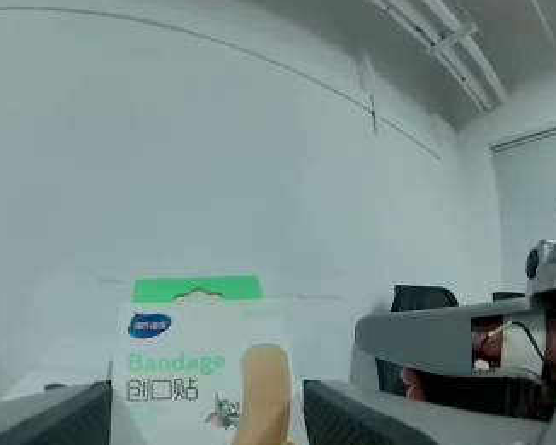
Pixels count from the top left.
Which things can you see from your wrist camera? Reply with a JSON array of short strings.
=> ["bandage box", "gripper fingers", "grey robotic device", "black chair", "white wall", "ceiling pipes"]
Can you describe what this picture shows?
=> A white and green box of bandages with a cartoon cat and mouse on it is between the gripper's dark fingers, in front of a white wall with a grey device off to the right.
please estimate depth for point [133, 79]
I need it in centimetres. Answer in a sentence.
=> Point [133, 79] has a depth from the camera of 81.8 cm.
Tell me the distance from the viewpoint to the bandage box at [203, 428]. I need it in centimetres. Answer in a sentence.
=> The camera sees the bandage box at [203, 428] at a depth of 6.6 cm.
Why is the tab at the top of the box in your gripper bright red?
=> It's green, not red.
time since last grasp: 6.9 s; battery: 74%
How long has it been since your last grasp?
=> It has been 6.9 seconds since my last grasp.
